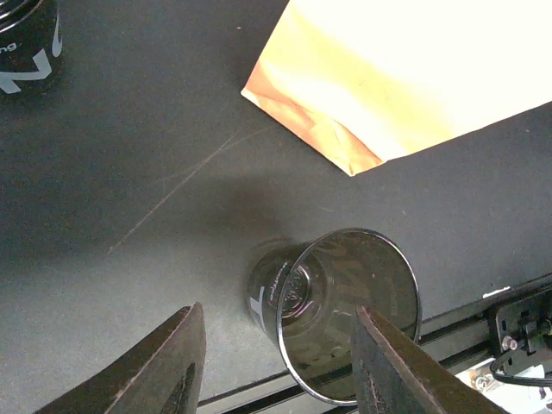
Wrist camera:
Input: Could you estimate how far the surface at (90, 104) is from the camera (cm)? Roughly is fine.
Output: 22 cm.
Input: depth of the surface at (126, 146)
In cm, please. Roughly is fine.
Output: 22 cm.
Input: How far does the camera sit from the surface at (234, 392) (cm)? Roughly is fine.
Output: 24 cm.
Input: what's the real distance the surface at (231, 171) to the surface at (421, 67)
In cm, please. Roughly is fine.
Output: 14 cm.
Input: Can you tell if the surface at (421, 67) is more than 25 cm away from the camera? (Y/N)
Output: N.
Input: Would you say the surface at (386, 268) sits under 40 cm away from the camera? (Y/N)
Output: Y.
